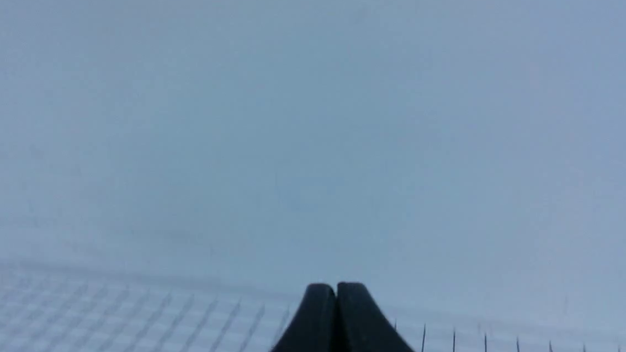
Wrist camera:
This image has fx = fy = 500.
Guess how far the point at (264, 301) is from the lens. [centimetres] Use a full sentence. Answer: The distance between the lens and the point at (264, 301) is 84.3 cm.
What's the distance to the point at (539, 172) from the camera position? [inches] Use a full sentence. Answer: The distance between the lens and the point at (539, 172) is 25.1 in.
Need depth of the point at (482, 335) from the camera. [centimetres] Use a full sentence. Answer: The z-distance from the camera to the point at (482, 335) is 75.9 cm.
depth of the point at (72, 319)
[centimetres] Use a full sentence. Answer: The point at (72, 319) sits 85.5 cm from the camera.
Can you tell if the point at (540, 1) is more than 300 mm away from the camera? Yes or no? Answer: yes
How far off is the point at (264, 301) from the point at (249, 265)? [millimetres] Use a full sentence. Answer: A string stretched from the point at (249, 265) to the point at (264, 301) would measure 72 mm.
